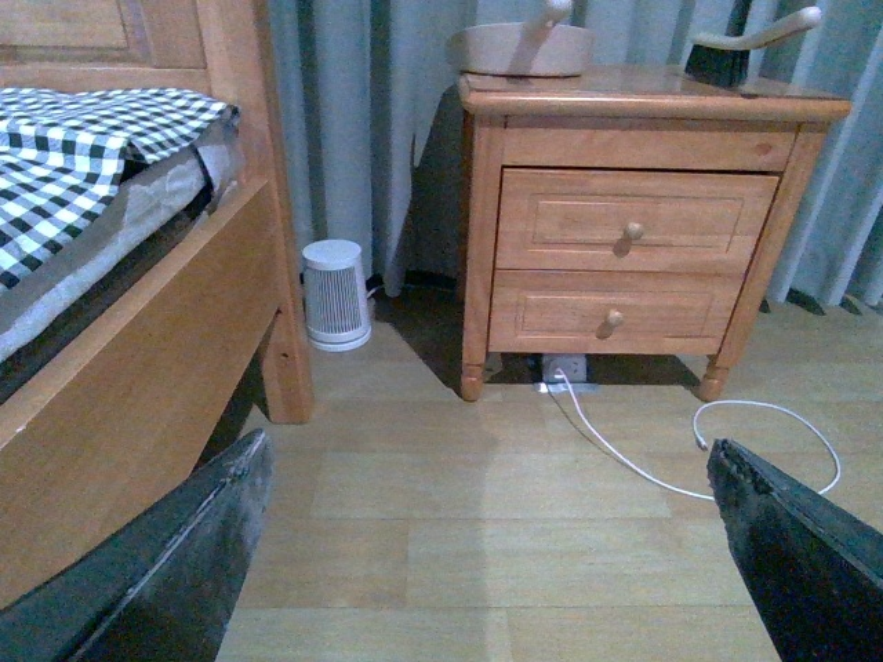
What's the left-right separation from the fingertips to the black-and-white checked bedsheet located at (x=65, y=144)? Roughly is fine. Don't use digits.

Left: twenty-eight centimetres.

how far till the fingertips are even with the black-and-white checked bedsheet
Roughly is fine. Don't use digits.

Thirty-four centimetres.

